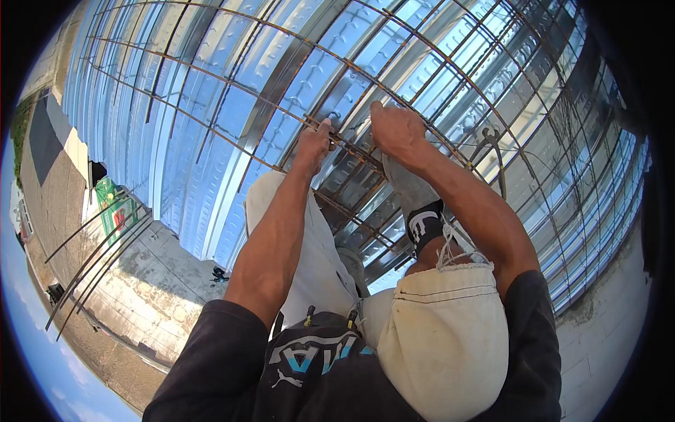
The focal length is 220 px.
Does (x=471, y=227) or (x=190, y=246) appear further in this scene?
(x=190, y=246)

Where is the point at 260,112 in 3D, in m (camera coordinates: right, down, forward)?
(-0.166, -0.266, 0.461)

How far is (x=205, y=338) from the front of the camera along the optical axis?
175mm

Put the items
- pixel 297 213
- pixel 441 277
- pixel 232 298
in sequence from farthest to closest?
pixel 297 213
pixel 232 298
pixel 441 277

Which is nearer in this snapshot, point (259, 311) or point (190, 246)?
point (259, 311)

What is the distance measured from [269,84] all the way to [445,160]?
408mm

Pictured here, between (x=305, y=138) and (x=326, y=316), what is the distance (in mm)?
326

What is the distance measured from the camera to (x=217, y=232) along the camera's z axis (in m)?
0.736

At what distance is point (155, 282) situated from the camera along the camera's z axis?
413.5 cm

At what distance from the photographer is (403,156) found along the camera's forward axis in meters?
0.303

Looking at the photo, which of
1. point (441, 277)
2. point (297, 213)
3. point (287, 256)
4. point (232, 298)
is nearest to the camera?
point (441, 277)

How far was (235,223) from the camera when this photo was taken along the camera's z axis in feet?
2.369

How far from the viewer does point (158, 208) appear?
73.9 centimetres

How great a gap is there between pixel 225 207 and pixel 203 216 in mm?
96

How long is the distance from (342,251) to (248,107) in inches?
19.25

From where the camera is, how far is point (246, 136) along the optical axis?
50.2 centimetres

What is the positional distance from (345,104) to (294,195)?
0.892 ft

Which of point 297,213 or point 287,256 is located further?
point 297,213

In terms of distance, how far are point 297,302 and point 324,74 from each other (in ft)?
1.651

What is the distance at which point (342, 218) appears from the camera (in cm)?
60.1

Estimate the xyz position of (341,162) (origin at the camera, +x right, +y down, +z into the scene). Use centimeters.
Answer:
(3.2, -14.7, 53.1)

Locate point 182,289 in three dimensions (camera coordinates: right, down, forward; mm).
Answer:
(-3687, 1740, 4358)

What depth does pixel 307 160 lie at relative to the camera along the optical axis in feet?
1.233
